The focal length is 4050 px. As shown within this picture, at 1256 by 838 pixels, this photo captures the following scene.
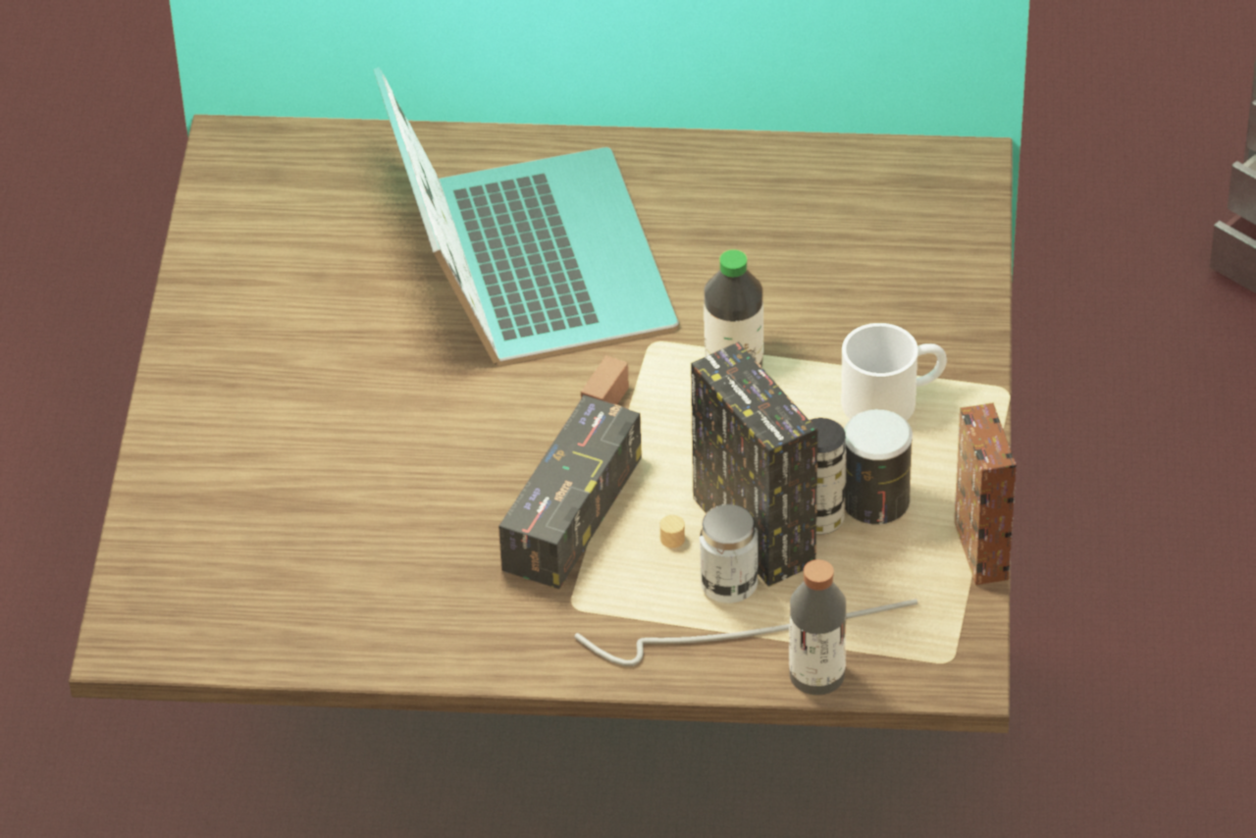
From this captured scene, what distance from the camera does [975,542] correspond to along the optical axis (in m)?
4.276

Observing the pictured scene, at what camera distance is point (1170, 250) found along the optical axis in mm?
6025

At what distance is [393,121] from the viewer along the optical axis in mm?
4567

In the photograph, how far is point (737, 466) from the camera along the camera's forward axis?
4.262 m

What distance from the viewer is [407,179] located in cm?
479.1

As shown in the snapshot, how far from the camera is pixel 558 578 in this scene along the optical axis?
4.310m

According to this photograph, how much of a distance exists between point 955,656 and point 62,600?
1.745 meters

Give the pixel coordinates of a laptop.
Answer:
(539, 249)

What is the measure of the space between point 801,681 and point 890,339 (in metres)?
0.472

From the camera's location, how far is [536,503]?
431.5cm

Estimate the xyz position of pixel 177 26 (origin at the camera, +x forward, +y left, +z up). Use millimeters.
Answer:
(4785, 532, 464)

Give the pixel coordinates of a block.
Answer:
(608, 381)

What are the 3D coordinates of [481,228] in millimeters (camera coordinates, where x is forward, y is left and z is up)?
(4710, 170, 222)

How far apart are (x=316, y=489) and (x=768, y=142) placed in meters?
0.755

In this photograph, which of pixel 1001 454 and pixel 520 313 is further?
pixel 520 313

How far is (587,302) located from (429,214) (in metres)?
0.246

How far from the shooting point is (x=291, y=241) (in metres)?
4.719

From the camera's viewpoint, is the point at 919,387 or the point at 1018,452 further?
the point at 1018,452

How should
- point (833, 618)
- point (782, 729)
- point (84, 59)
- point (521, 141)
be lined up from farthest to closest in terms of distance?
point (84, 59) → point (782, 729) → point (521, 141) → point (833, 618)
